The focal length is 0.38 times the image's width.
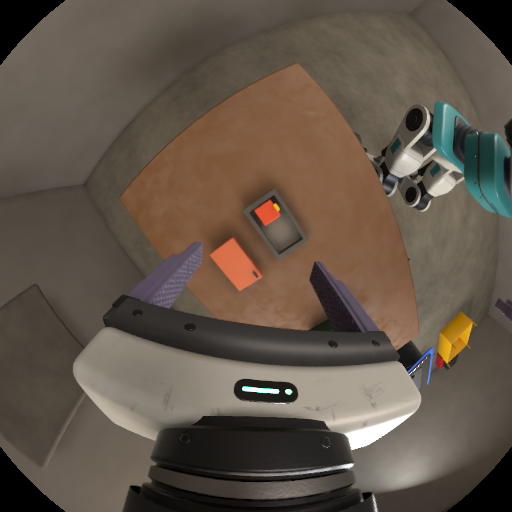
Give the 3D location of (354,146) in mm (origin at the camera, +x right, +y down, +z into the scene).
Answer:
(199, -221, 309)

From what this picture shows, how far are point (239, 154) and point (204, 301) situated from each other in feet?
1.081

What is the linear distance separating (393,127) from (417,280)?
1.295m

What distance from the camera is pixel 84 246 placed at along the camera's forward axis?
896 mm

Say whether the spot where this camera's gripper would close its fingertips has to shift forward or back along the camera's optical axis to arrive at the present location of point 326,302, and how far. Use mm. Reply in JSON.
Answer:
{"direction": "back", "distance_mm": 52}

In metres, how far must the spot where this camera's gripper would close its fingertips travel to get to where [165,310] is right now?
0.142

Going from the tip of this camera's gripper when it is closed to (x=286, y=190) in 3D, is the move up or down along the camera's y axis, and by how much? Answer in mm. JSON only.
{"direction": "up", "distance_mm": 130}

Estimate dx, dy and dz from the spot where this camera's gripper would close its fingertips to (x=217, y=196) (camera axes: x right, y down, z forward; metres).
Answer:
(-0.076, -0.121, 0.145)

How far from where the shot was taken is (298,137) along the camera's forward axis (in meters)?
0.310

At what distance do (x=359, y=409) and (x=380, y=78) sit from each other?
1761mm

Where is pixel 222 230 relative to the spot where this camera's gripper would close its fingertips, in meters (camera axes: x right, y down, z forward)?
(-0.069, -0.057, 0.168)

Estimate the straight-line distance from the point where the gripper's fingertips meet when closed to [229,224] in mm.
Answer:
185

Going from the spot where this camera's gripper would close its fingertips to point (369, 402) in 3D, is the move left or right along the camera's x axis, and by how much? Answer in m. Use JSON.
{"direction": "right", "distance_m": 0.035}

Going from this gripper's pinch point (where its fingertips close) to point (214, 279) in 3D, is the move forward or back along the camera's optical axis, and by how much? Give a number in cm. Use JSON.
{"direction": "forward", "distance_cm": 20.5}

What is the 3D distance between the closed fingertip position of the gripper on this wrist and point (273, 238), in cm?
17.3

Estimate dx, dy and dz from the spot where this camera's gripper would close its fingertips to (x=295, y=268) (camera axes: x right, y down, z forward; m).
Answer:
(0.082, 0.020, 0.193)

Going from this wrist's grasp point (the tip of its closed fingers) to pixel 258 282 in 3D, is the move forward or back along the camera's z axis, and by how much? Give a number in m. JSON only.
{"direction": "forward", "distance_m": 0.206}

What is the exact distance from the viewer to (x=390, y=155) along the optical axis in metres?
0.550

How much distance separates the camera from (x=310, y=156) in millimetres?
322

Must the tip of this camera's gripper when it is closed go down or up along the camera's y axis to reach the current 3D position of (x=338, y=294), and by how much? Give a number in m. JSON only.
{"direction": "down", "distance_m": 0.024}
